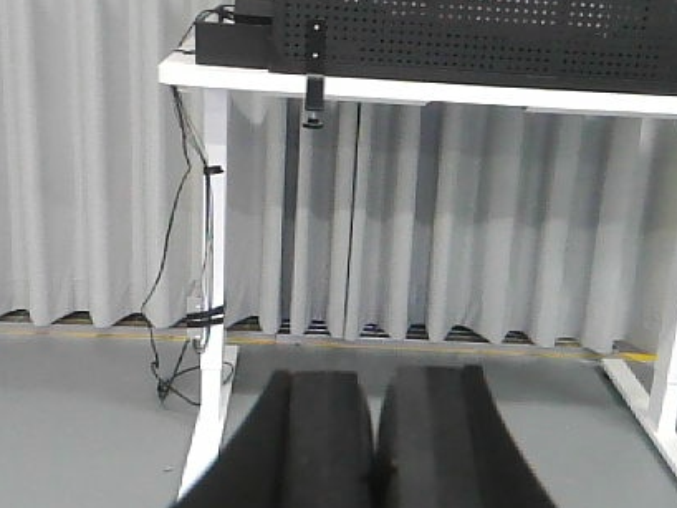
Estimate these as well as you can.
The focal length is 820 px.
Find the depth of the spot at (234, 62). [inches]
54.1

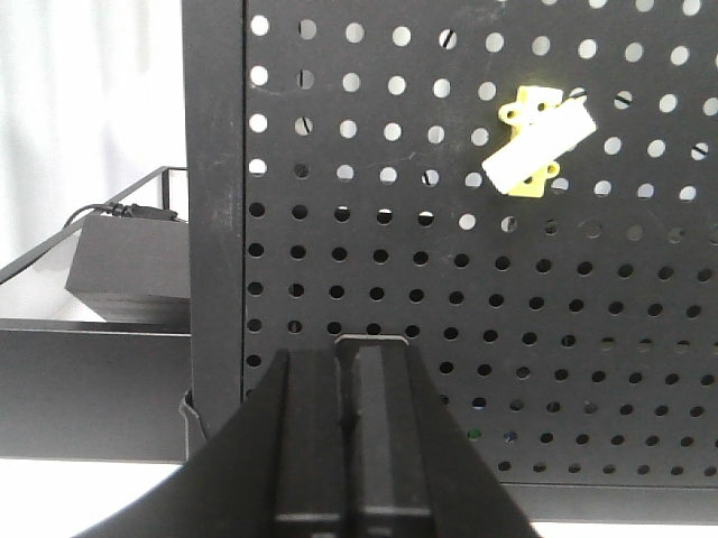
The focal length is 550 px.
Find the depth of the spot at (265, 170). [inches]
7.9

